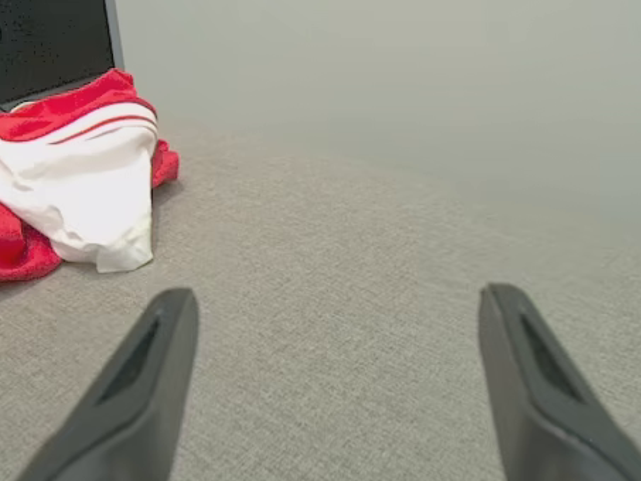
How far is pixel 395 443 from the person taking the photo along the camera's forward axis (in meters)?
0.259

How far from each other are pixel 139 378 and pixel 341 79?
81.9cm

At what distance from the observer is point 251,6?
3.011 feet

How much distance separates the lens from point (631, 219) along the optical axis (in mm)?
708

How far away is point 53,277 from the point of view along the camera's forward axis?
36.9cm

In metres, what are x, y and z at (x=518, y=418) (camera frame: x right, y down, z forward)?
(0.024, 0.021, 0.083)

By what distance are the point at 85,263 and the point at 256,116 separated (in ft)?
2.082

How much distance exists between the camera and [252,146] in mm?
585

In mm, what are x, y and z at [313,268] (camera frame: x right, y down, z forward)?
(-4, 15, 376)

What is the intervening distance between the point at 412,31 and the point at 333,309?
53.3 centimetres

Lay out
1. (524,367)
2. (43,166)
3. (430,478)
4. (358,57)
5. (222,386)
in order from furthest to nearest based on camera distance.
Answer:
(358,57)
(43,166)
(222,386)
(430,478)
(524,367)

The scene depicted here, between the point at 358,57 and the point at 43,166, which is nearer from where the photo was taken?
the point at 43,166

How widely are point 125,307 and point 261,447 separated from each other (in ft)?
0.390

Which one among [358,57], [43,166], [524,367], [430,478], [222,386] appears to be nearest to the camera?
[524,367]

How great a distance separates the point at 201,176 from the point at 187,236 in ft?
0.350

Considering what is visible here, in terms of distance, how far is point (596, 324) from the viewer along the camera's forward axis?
12.99 inches

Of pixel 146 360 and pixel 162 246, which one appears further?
pixel 162 246

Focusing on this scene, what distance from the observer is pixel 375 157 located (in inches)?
34.61

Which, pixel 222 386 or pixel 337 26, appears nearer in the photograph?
pixel 222 386

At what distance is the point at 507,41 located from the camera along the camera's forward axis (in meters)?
0.725

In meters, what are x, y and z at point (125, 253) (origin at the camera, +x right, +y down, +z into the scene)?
(-0.103, 0.007, 0.367)

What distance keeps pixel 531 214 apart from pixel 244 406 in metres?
0.257

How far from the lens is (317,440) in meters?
0.261
